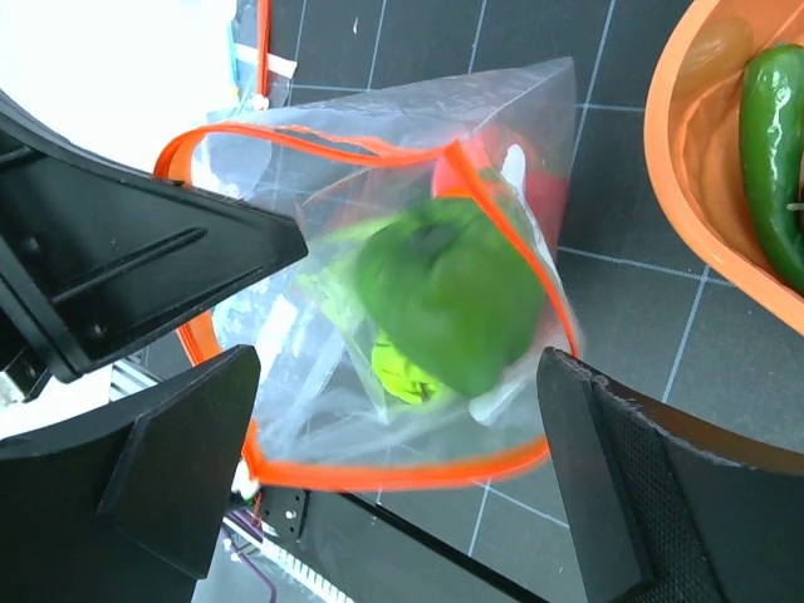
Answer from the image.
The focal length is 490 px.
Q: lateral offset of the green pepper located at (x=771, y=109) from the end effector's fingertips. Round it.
Looks like 8 in to the right.
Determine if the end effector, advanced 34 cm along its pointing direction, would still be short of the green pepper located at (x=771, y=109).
No
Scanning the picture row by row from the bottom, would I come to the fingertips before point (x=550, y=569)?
No.
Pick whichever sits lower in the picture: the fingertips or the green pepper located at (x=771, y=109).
In the picture, the fingertips appear lower than the green pepper located at (x=771, y=109).
